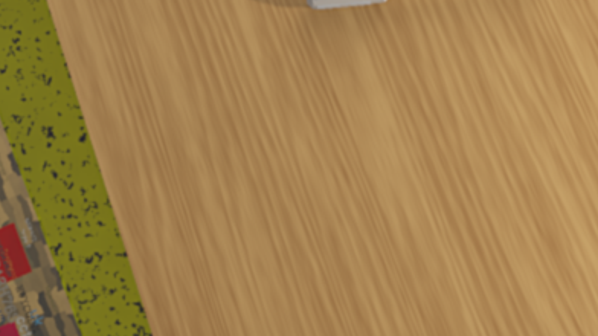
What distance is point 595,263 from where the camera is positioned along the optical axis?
57.6 centimetres

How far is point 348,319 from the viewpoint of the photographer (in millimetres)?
573

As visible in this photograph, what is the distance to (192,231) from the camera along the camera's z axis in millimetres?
583

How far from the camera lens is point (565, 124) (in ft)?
1.933

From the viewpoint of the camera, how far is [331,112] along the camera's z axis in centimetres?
59.3

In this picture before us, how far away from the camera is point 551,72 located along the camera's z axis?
59.5cm
